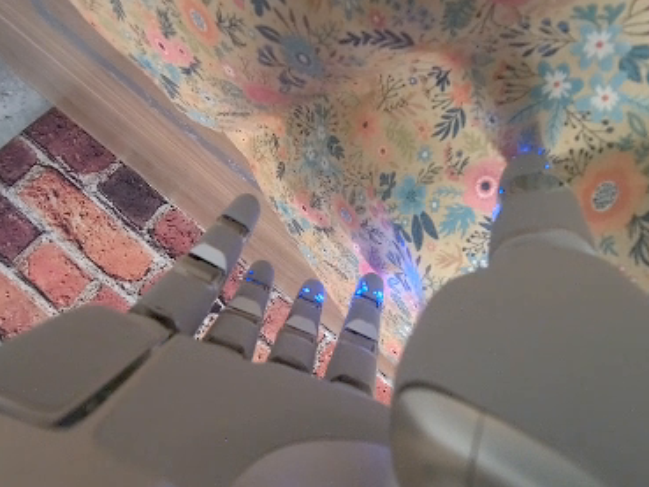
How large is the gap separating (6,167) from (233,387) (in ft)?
2.10

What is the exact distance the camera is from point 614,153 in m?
0.10

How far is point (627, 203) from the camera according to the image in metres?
0.11

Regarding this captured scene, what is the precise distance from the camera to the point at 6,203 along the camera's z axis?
525 millimetres

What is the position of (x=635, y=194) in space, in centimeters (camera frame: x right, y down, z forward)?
(8.2, -1.2, 10.4)

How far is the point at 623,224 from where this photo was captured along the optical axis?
10.7cm

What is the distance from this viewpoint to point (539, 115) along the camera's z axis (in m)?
0.11

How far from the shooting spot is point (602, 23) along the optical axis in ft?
0.30

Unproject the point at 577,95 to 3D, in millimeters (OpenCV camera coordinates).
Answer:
(63, -34, 100)

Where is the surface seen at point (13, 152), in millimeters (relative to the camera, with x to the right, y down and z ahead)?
(-433, -116, 547)

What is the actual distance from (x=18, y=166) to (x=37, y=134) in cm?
5.1

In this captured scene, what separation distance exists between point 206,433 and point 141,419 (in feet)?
0.03

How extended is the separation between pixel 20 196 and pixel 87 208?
3.30 inches

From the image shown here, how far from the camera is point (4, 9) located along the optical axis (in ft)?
1.29

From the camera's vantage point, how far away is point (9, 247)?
512 mm

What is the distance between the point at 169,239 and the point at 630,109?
0.55 m

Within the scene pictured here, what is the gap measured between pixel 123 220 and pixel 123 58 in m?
0.30

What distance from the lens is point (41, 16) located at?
0.35m
